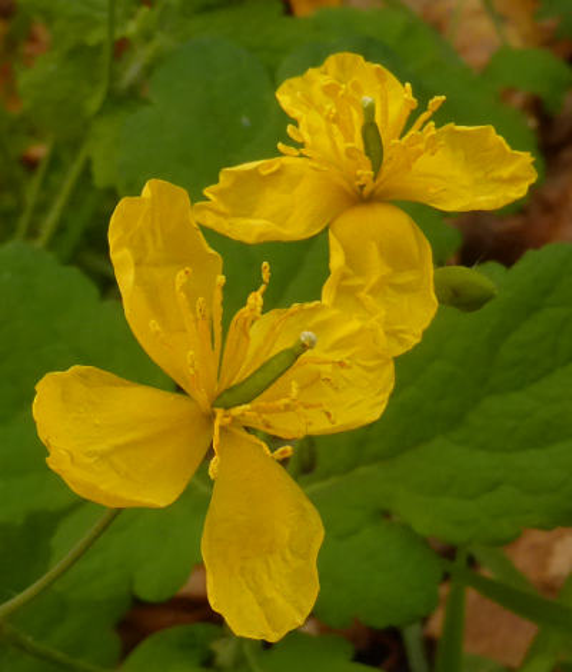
Give me the width of the yellow flower near (183, 429), please. Report lengths in centimeters. 2.2 cm
Guess the length of the yellow flower petal near (156, 270). Report lengths in centimeters. 1.1 cm
